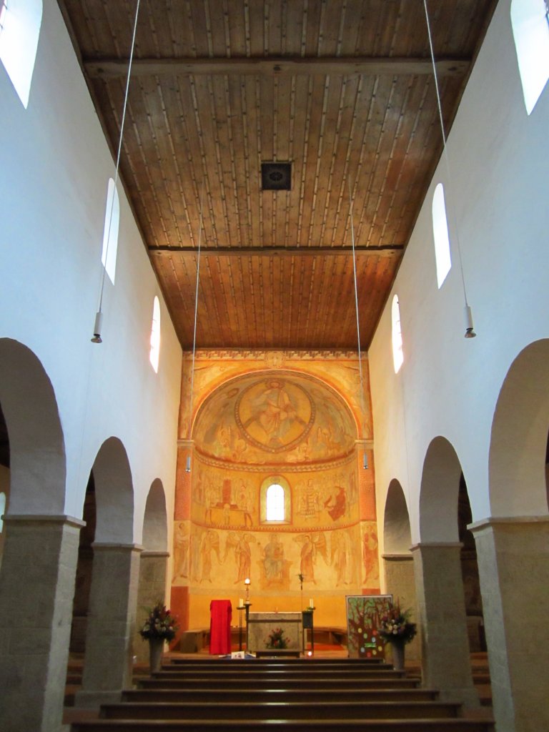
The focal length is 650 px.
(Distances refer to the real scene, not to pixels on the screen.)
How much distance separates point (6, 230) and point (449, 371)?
22.4 feet

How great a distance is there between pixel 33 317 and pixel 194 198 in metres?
6.00

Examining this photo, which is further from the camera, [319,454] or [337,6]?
[319,454]

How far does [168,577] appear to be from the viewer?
16750 mm

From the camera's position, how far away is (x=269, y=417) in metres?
21.2

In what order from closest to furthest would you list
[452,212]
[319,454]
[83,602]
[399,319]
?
[452,212], [399,319], [83,602], [319,454]

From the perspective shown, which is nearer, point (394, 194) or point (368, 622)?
point (394, 194)

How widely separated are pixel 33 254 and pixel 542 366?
601 centimetres

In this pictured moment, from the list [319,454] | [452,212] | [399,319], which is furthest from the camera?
[319,454]

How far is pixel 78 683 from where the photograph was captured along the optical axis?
43.1 ft

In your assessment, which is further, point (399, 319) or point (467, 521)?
point (467, 521)

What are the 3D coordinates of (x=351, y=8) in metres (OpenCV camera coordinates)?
(1.04, -4.83, 8.73)

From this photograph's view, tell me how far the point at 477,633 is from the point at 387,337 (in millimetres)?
8270

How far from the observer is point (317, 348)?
1933 centimetres

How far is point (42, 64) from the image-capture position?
7664 millimetres

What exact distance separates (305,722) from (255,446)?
12206mm

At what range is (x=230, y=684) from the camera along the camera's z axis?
1198cm

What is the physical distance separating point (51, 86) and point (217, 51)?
268 cm

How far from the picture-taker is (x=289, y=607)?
19.9 meters

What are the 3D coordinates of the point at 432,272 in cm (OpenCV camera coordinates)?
(283, -167, 1154)

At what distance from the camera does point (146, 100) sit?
1023 centimetres

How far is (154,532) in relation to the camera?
16672 millimetres

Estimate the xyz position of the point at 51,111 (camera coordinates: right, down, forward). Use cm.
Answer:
(-273, -312, 793)
